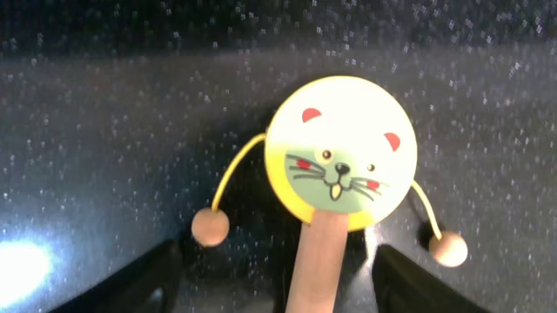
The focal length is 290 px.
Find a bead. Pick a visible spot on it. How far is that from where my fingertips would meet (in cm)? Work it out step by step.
Where the fingertips would meet: pixel (277, 246), depth ≈ 9.9 cm
Bead: pixel (211, 227), depth ≈ 9.1 cm
Ahead = object depth - fingertip depth = 9.1 - 9.9 = -0.8 cm
Right of the fingertips ≈ -2.1 cm
Down from the fingertips ≈ -0.9 cm
Distance = √(ahead² + right² + down²) = √((-0.8)² + (-2.1)² + (-0.9)²) = 2.4 cm
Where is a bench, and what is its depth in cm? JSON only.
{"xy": [104, 130], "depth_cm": 9.4}
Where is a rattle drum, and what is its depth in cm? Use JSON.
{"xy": [342, 152], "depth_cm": 8.4}
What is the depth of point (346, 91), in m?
0.083
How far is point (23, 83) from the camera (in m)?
0.091
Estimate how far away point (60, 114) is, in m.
0.092
